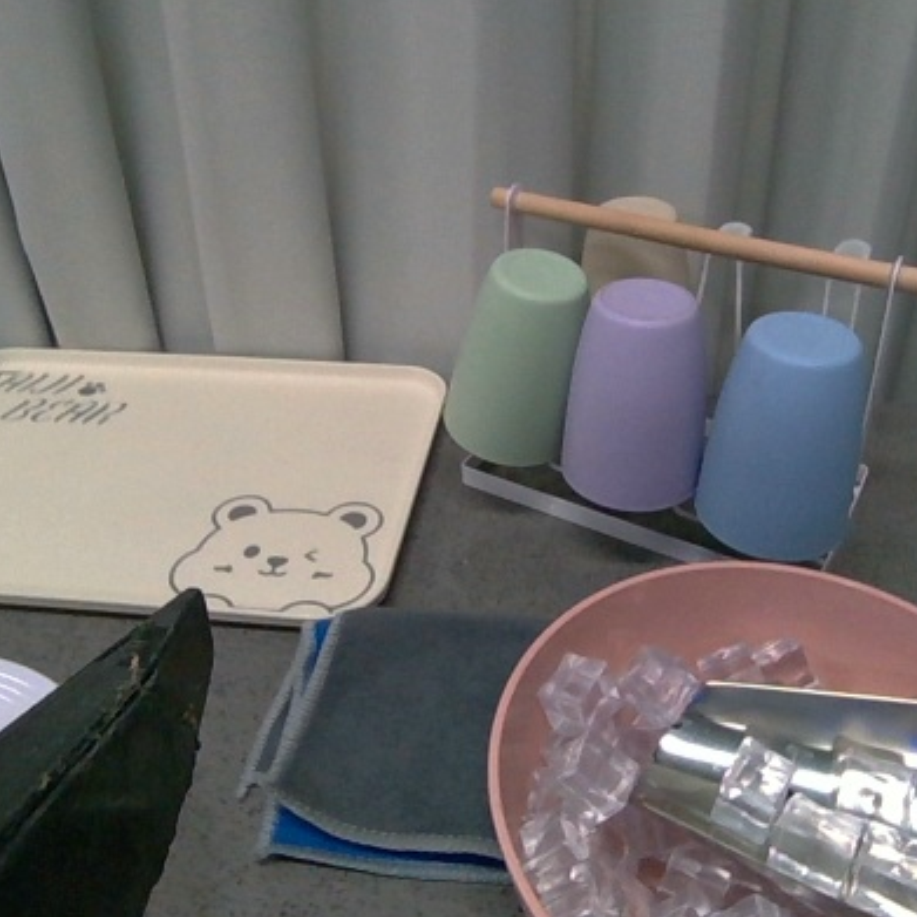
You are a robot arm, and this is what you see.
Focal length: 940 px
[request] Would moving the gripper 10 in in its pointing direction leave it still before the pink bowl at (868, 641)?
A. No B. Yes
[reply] A
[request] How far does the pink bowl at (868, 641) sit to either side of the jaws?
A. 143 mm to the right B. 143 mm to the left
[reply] A
